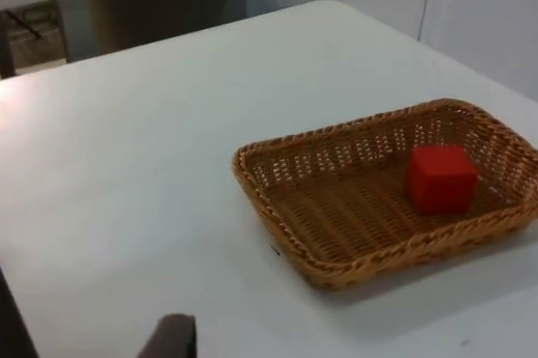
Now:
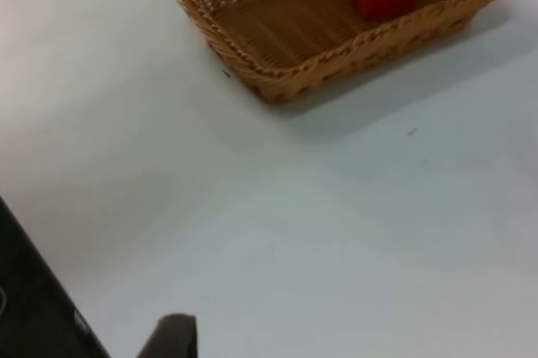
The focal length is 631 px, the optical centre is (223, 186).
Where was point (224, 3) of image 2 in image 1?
[280, 180]
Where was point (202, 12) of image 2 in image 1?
[258, 193]
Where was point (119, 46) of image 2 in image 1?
[174, 209]
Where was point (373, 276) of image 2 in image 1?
out of view
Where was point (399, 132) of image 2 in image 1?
[449, 340]
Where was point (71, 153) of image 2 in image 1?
[113, 318]
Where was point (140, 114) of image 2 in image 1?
[186, 284]
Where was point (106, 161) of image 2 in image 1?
[147, 332]
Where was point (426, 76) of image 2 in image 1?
[478, 280]
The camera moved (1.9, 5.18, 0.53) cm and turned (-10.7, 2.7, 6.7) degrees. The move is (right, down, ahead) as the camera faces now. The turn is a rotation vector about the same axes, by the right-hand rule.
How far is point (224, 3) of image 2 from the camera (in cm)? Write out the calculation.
Match in image 1: (280, 180)
Lens distortion: small
Corrected for the turn = (280, 180) rotated by (10.7, -2.7, -6.7) degrees = (243, 56)
Parallax in y = 56 − 3 = 53 px
Pixels from centre = 56 − 186 = -130 px
Depth = (focal length × move down − pixels from centre × move ahead) ÷ parallax = (631 × 5.18 − (-130) × 0.53) ÷ 53 = (3268.58 − (-68.9)) ÷ 53 = 3337.48 ÷ 53 = 63.0 cm
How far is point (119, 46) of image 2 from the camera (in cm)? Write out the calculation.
Match in image 1: (174, 209)
Lens distortion: small
Corrected for the turn = (174, 209) rotated by (10.7, -2.7, -6.7) degrees = (139, 98)
Parallax in y = 98 − 46 = 52 px
Pixels from centre = 98 − 186 = -88 px
Depth = (focal length × move down − pixels from centre × move ahead) ÷ parallax = (631 × 5.18 − (-88) × 0.53) ÷ 52 = (3268.58 − (-46.64)) ÷ 52 = 3315.22 ÷ 52 = 63.8 cm
